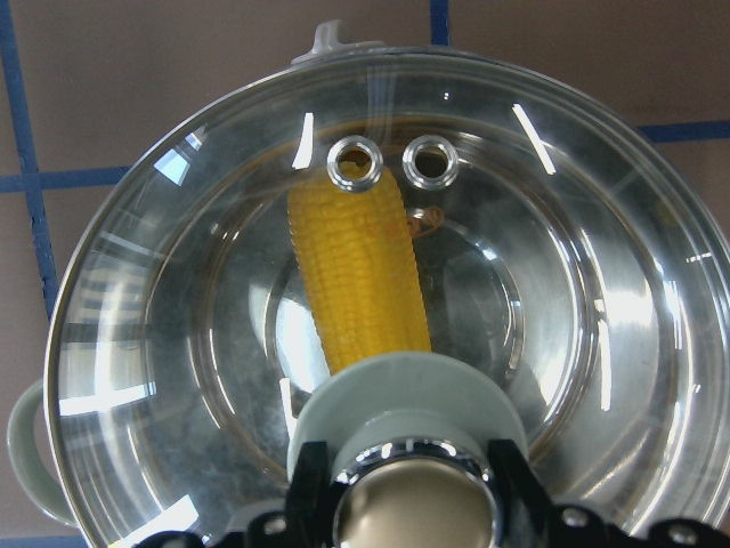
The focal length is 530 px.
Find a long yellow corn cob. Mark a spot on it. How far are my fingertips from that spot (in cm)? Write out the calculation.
Where the fingertips would meet: at (407, 468), depth ≈ 16.0 cm
Long yellow corn cob: at (350, 239), depth ≈ 21.6 cm
Ahead = object depth - fingertip depth = 21.6 - 16.0 = 5.6 cm
Right of the fingertips ≈ -1.9 cm
Down from the fingertips ≈ -7.3 cm
Total distance = √(ahead² + right² + down²) = √(5.6² + (-1.9)² + (-7.3)²) = 9.4 cm
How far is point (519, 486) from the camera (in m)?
0.127
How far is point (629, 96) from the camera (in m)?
0.292
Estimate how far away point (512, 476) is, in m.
0.132
